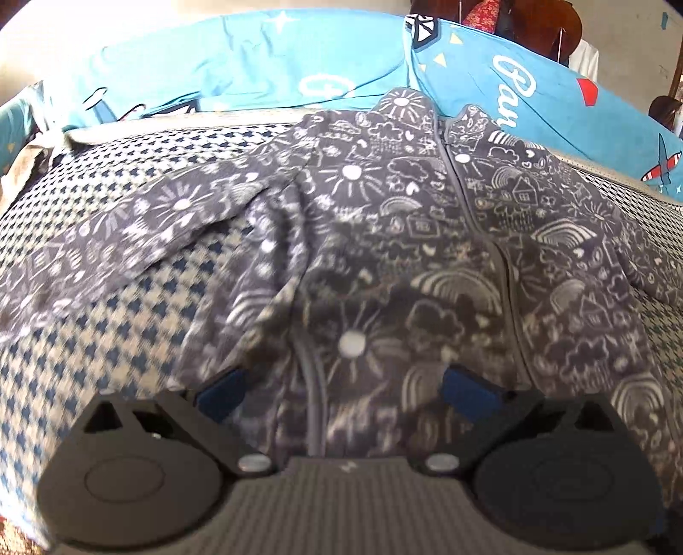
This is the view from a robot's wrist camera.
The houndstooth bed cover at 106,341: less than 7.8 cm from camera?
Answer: no
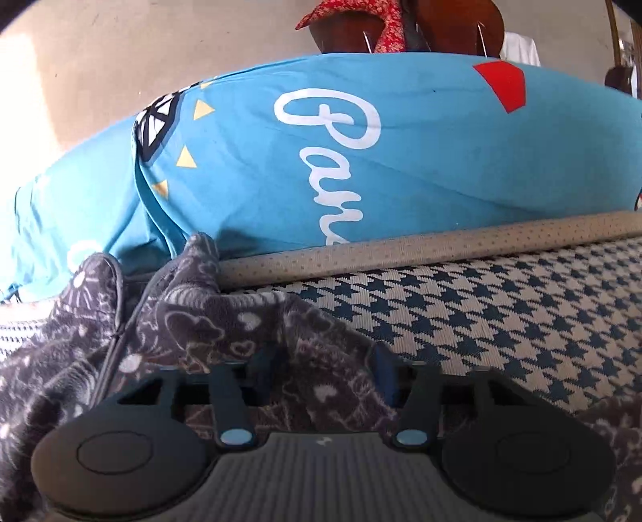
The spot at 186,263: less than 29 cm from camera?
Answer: yes
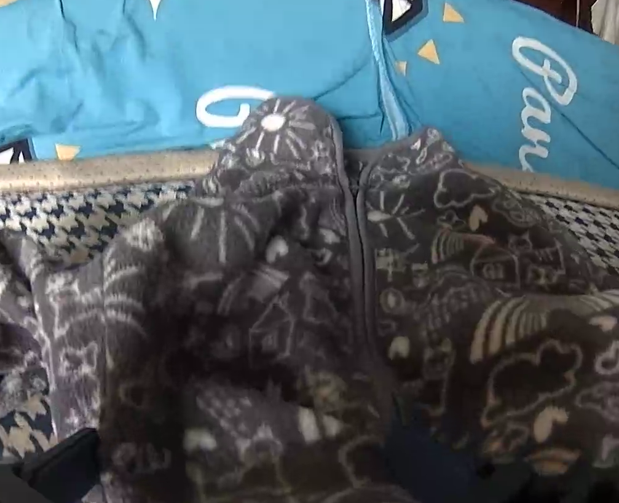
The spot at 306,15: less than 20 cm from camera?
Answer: no
